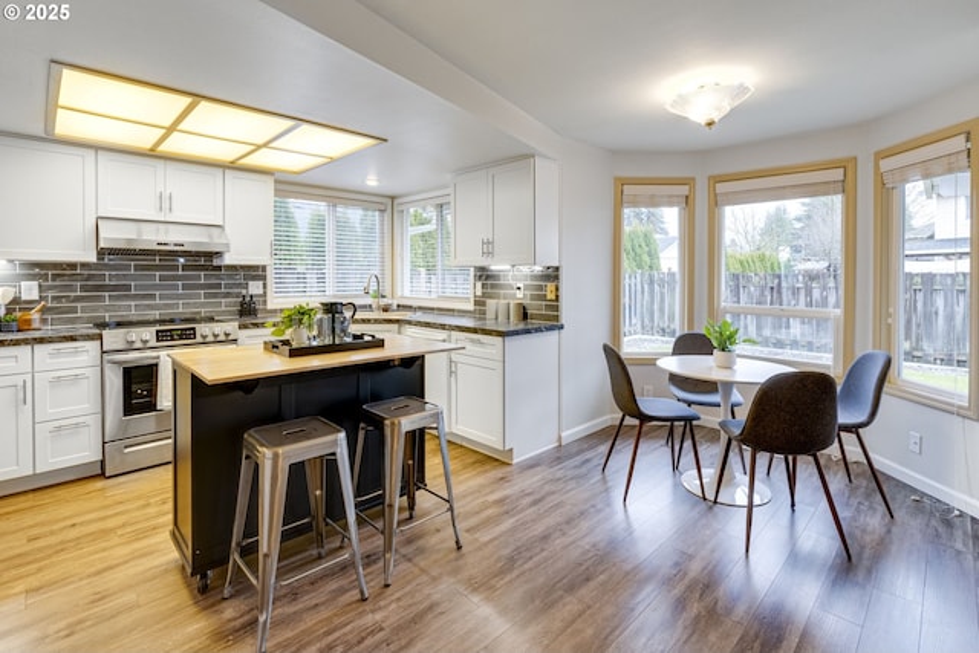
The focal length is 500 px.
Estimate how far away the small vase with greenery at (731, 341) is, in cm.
297.7
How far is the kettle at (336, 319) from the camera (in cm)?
259.4
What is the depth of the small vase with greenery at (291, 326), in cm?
245.1
